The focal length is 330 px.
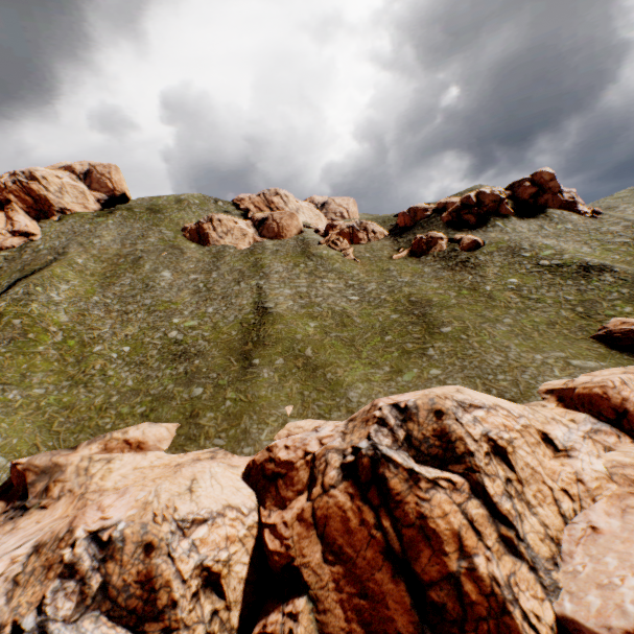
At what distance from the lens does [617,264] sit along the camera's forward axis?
4015 cm

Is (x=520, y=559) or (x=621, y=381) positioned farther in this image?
(x=621, y=381)

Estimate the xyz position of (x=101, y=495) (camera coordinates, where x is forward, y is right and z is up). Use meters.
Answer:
(21.65, -13.79, -11.47)

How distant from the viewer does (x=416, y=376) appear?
3070cm

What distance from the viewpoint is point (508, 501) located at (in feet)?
51.8

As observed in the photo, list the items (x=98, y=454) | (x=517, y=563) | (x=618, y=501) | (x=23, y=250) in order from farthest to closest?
(x=23, y=250) → (x=98, y=454) → (x=618, y=501) → (x=517, y=563)

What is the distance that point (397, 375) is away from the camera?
31510 mm

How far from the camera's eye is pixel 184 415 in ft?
104

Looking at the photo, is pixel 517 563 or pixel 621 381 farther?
pixel 621 381

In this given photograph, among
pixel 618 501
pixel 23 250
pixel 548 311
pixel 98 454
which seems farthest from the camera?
pixel 23 250

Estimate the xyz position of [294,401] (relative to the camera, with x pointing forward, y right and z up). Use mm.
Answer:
(30723, -2080, -7785)

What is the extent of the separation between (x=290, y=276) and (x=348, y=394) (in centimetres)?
2830

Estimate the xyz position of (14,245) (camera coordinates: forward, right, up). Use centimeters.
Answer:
(6679, -5939, 1392)

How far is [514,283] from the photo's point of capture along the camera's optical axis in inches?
1661

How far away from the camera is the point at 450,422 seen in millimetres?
18370

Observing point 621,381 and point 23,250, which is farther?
point 23,250

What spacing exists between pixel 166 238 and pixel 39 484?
182 ft

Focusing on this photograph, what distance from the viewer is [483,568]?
46.3 feet

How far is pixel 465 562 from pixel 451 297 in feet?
108

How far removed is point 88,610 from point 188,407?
59.7ft

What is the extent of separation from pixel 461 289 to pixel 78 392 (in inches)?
1831

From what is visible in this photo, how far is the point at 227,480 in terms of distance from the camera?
20.5 metres

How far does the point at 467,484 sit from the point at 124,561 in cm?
1664
